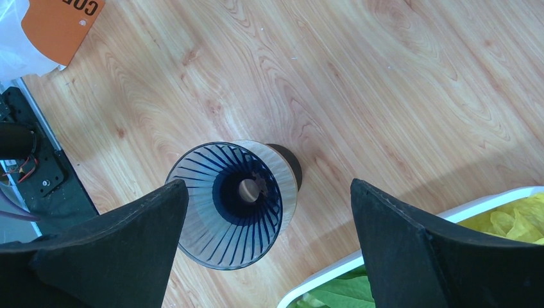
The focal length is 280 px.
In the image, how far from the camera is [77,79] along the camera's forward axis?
468mm

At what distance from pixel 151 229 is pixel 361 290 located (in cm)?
6.8

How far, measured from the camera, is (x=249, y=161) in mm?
227

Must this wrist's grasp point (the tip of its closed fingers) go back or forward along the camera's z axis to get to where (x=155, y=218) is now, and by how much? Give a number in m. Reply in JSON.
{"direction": "back", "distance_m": 0.060}

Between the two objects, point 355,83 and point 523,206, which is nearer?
point 523,206

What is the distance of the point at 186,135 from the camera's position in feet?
1.395

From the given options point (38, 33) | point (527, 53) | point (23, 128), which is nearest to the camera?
point (527, 53)

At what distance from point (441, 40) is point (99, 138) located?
53.1 cm

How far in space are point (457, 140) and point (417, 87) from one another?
82 millimetres

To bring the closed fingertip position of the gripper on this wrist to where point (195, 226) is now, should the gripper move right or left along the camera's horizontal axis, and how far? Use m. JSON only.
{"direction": "left", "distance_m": 0.025}

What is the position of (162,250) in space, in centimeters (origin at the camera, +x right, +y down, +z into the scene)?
(-3.1, 2.9, 8.0)

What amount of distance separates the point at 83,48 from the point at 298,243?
0.478 m

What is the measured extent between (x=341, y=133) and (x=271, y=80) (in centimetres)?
12.4

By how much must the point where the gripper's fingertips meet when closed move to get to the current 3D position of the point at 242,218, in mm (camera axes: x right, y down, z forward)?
(-19, 44, 107)

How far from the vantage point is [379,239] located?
0.238ft

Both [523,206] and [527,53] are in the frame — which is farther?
[527,53]

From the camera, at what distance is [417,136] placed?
0.352m

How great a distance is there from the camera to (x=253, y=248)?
0.212m

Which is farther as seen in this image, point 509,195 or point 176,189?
point 509,195

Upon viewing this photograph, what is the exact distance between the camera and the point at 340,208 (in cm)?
11.2

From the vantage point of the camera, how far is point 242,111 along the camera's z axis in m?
0.404

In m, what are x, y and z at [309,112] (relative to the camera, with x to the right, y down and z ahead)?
(0.056, -0.055, 0.382)

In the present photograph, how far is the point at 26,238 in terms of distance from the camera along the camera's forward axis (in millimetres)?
497

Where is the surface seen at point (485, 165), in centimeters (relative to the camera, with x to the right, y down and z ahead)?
(26.7, 1.6, 33.5)

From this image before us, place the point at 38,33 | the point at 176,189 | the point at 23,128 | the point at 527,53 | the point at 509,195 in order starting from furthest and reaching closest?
the point at 23,128 → the point at 38,33 → the point at 527,53 → the point at 509,195 → the point at 176,189

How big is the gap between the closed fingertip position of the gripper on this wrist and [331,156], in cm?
24.6

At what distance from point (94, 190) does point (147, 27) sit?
0.285 metres
